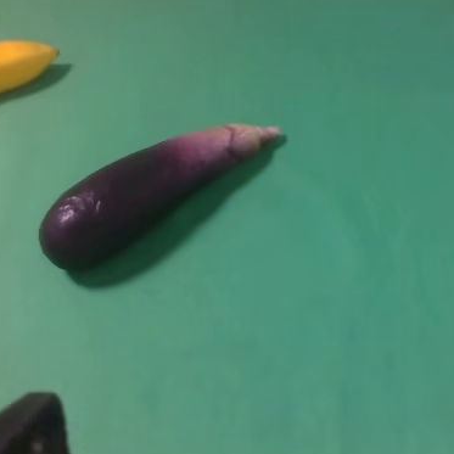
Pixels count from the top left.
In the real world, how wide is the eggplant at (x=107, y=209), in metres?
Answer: 0.040 metres
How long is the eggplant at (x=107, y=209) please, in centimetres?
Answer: 15.1 centimetres
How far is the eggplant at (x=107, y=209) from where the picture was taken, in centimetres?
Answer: 43.1 centimetres
